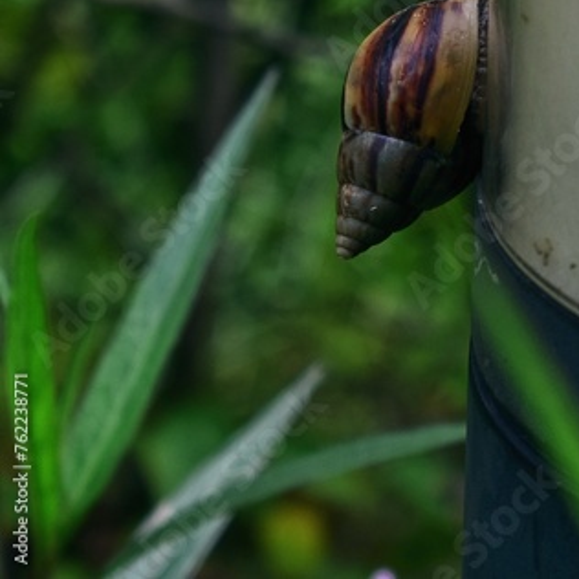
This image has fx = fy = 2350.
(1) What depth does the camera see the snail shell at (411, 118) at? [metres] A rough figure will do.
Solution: 0.54 metres
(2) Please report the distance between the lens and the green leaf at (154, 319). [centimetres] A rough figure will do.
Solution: 57 centimetres
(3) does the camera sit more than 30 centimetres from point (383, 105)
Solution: Yes
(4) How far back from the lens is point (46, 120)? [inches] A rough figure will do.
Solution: 41 inches
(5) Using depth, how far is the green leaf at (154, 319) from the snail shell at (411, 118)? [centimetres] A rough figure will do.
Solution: 8 centimetres
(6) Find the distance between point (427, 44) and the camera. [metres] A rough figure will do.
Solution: 0.54 metres
